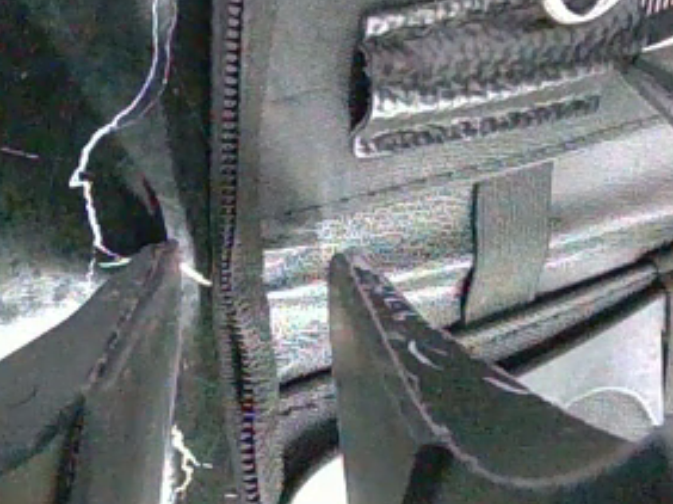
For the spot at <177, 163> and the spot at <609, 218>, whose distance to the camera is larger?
the spot at <609, 218>

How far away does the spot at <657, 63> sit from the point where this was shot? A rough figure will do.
approx. 163 mm

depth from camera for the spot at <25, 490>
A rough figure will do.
approx. 69 mm

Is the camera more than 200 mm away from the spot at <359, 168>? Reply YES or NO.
NO

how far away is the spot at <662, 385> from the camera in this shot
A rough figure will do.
approx. 215 mm

